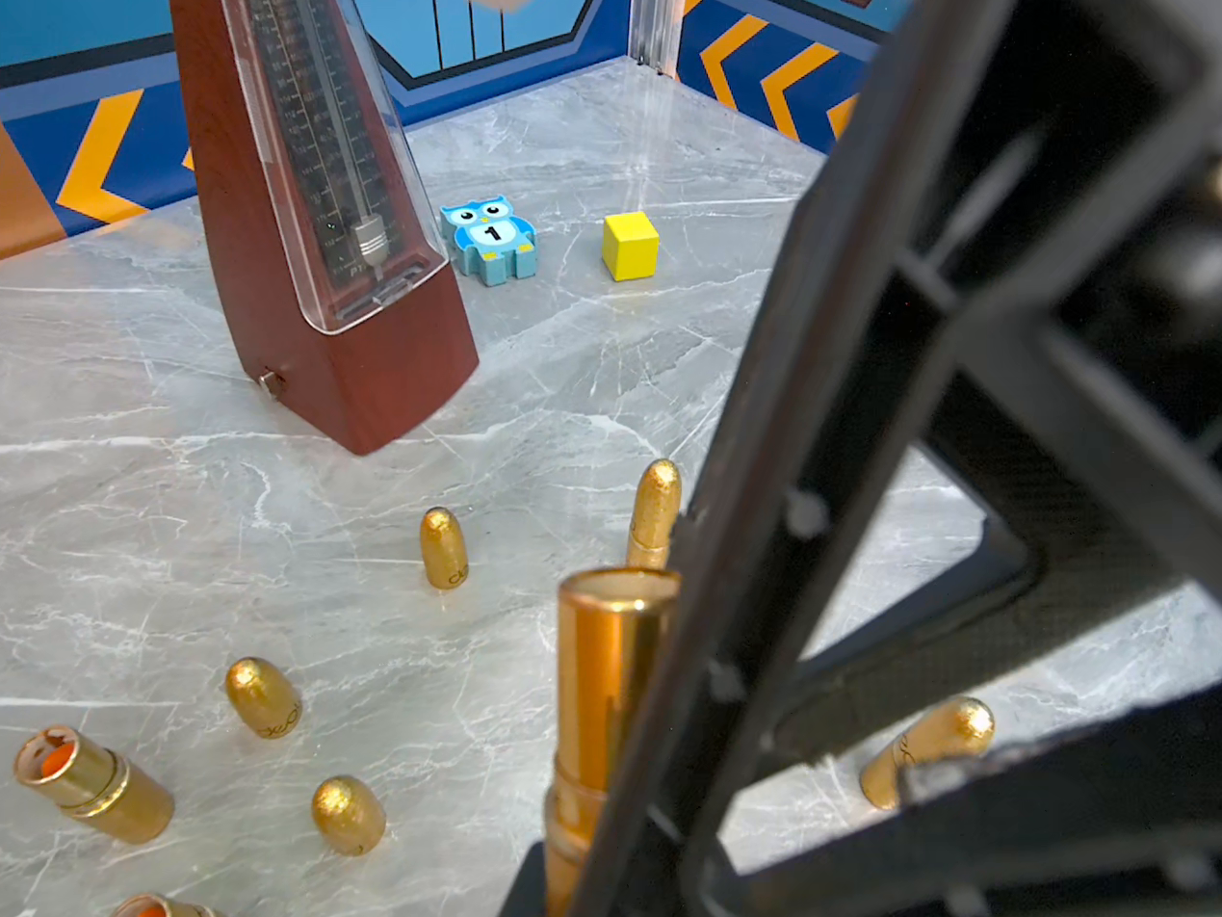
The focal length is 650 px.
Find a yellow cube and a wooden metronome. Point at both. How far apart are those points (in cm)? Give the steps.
Yellow cube: at (632, 241), depth ≈ 42.8 cm
Wooden metronome: at (330, 269), depth ≈ 28.5 cm
Offset in the image plane ≈ 14.8 cm
Depth offset = 42.8 − 28.5 = 14.3 cm
Total distance = √(offset in the image plane² + depth offset²) = √(14.8² + 14.3²) = 20.6 cm
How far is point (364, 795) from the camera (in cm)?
21.7
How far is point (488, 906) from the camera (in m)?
0.225
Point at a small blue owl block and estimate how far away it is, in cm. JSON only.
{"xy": [490, 237], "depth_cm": 43.0}
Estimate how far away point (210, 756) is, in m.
0.244
